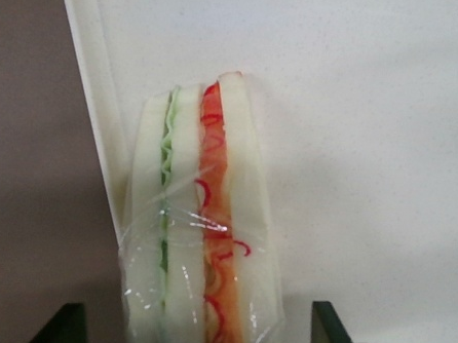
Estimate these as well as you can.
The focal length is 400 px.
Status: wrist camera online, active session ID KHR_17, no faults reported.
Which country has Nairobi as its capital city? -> Nairobi is the capital of Kenya.
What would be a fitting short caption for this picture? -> Wrapped sandwich before a gripper
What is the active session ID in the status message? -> KHR_17
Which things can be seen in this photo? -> A plastic-wrapped sandwich, a white surface with a raised edge, a brownish-grey area on the left, and two dark gripper tips.
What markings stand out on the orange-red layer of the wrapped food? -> It has thin, curvy bright red lines on it.
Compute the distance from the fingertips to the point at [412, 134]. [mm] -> 120 mm.
